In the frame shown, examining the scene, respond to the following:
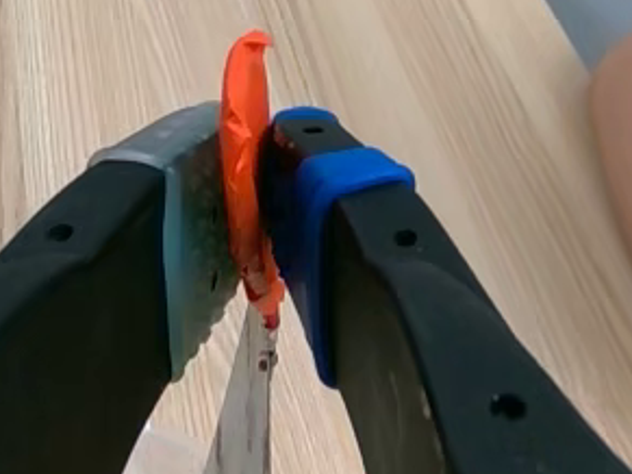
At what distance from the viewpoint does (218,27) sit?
21.09 inches

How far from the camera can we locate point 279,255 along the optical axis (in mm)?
121

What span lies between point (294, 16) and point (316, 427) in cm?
27.6

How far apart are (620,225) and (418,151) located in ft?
0.449

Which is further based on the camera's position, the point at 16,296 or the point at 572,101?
the point at 572,101

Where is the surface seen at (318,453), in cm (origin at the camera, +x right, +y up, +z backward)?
(0.1, -9.9, -41.2)

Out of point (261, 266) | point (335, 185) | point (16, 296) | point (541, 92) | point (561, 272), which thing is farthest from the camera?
point (541, 92)

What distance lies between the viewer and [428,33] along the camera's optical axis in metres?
0.584

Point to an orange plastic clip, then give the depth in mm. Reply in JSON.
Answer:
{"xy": [248, 144], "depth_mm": 117}

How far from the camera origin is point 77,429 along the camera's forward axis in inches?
3.54

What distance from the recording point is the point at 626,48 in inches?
21.47

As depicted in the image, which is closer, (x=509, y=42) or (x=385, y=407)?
(x=385, y=407)

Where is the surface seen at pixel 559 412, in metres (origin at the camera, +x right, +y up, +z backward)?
(0.019, -0.013, -0.068)

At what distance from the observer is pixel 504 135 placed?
0.551 m

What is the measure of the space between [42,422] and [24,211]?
14.80 inches

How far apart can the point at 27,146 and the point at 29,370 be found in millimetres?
405

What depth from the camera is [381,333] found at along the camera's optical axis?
8.4 centimetres

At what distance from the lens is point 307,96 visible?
523 millimetres
